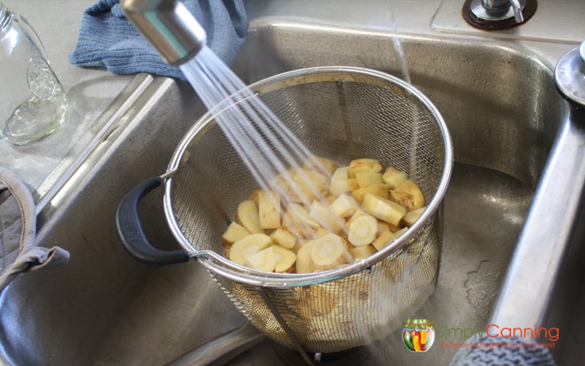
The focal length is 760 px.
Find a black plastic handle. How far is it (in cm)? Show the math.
Location: (136, 230)
Edge pixels: (128, 192), (157, 264)
Span in pixels = sqrt((157 - 128)^2 + (264 - 192)^2) = 78 px
Real span: about 5.8 cm
Depth = focal length * real span / span in pixels = 760 * 5.8 / 78 = 56.5 cm
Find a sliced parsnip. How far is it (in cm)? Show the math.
Location: (248, 247)
Edge pixels: (229, 258), (269, 236)
Span in pixels = sqrt((269 - 229)^2 + (258 - 236)^2) = 46 px
Real span: about 4.0 cm
Depth = focal length * real span / span in pixels = 760 * 4.0 / 46 = 66.1 cm
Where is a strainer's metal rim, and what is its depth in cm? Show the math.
Location: (315, 277)
Edge pixels: (183, 248), (436, 107)
Span in pixels = sqrt((436 - 183)^2 + (248 - 107)^2) = 290 px
Real span: about 21.9 cm
Depth = focal length * real span / span in pixels = 760 * 21.9 / 290 = 57.4 cm
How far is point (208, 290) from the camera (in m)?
0.748
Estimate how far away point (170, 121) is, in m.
0.722
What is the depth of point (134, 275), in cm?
72.3
